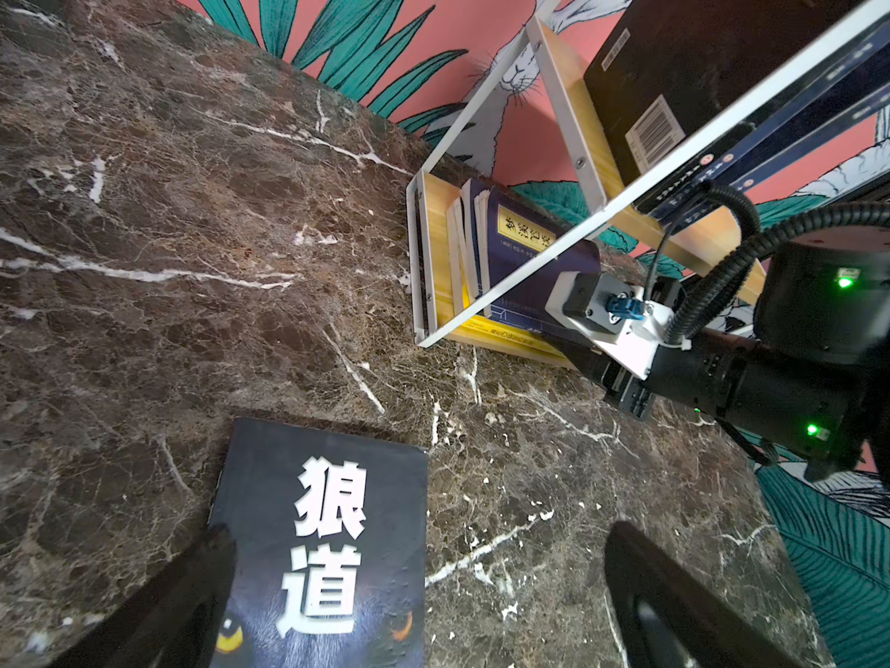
Reading across the image the way English is read, which one comes later, the yellow label at (516, 228) or the navy book at (321, 502)?
The yellow label
When rendering a z-buffer whose values increase with distance from the camera, which has the larger value, the navy book at (321, 502) or the yellow label at (516, 228)?
The yellow label
To reach the navy book at (321, 502) starting at the yellow label at (516, 228), which would be the wrong way to move in the image, left or right?
Right
With a dark bar growing down from the image's top, would the yellow label at (516, 228) stay uncovered longer than the navy book at (321, 502)?
No
